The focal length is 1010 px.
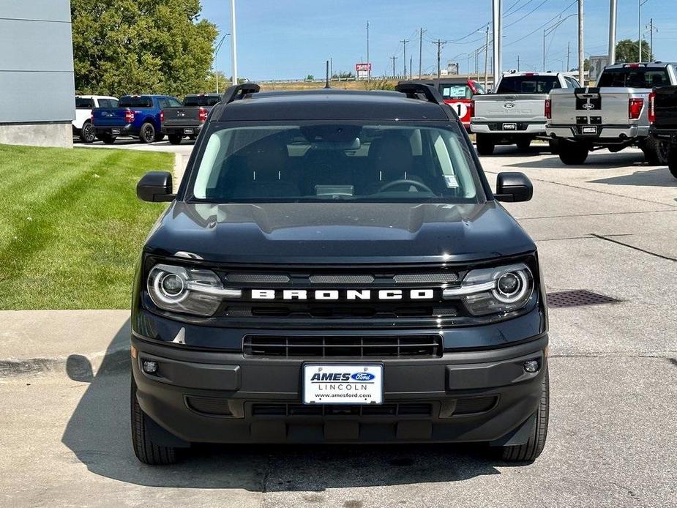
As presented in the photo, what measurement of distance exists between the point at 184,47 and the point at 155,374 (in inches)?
2548

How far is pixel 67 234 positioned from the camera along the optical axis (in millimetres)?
11016

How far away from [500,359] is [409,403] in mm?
415

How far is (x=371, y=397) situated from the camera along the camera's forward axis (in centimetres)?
407

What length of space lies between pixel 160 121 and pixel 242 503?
33.6 meters

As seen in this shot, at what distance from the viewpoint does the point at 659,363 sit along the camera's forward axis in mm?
6574

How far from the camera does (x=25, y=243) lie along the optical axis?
1046 centimetres

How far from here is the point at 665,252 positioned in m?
11.0

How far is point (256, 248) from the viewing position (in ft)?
13.8

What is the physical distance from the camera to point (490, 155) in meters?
26.8

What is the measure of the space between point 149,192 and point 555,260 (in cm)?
600

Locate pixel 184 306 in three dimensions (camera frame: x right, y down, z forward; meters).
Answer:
(-0.64, 0.22, 4.21)

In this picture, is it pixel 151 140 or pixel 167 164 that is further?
pixel 151 140

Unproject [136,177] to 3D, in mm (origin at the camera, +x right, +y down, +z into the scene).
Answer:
(-3349, -1268, 16797)

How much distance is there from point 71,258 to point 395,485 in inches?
246

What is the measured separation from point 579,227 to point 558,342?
245 inches

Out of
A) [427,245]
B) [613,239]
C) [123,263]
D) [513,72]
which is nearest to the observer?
[427,245]

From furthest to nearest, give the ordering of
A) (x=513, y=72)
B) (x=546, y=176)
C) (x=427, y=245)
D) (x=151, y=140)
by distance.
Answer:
(x=151, y=140)
(x=513, y=72)
(x=546, y=176)
(x=427, y=245)

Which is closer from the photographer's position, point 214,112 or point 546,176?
point 214,112

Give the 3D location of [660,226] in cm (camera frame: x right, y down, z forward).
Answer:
(410, -35, 1289)

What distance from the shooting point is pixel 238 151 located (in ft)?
18.4

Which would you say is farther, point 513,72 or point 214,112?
point 513,72

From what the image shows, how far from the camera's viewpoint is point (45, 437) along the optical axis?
5207 mm
